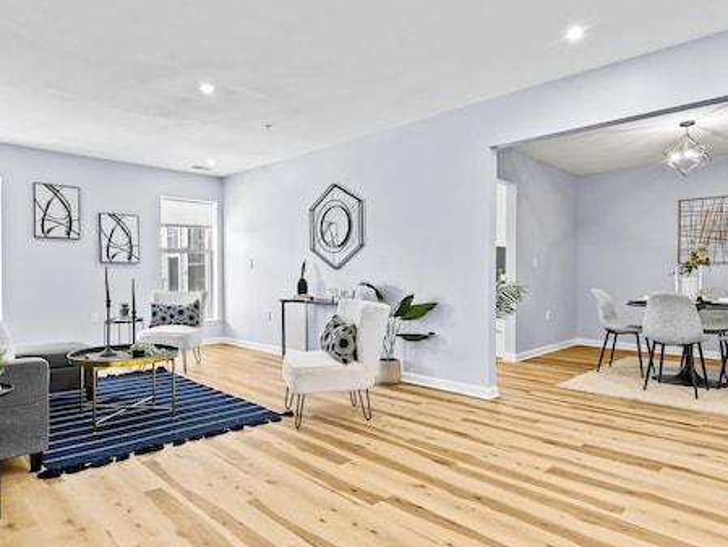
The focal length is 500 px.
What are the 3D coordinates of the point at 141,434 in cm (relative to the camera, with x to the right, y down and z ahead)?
(-150, 109, 335)

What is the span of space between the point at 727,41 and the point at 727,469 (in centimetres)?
252

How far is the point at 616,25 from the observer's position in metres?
3.06

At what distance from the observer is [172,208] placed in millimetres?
7197

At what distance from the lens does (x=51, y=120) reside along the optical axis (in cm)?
480

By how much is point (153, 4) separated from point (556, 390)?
14.2 ft

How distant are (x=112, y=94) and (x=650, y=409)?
199 inches

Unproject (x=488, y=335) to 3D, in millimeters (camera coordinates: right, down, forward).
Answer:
(1070, 533, 4367)

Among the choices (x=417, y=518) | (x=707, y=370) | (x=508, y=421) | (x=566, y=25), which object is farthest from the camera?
(x=707, y=370)

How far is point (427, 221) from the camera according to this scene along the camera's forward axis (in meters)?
4.81

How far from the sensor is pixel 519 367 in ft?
19.0

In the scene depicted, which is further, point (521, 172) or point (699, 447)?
point (521, 172)

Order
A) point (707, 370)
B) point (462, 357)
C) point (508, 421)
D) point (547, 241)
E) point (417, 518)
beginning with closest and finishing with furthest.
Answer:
point (417, 518), point (508, 421), point (462, 357), point (707, 370), point (547, 241)

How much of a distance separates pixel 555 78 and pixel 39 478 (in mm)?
4271

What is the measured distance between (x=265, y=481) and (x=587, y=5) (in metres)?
3.13

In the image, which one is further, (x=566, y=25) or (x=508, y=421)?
(x=508, y=421)

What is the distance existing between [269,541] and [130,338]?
5283 mm

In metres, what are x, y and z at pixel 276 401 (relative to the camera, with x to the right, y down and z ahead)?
(-0.74, 1.08, 4.22)

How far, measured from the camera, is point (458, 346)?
4581 millimetres

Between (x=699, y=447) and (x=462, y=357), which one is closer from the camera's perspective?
(x=699, y=447)

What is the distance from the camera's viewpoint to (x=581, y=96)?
12.4 feet

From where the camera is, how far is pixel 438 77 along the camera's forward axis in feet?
12.7

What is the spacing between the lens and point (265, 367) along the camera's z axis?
569 cm
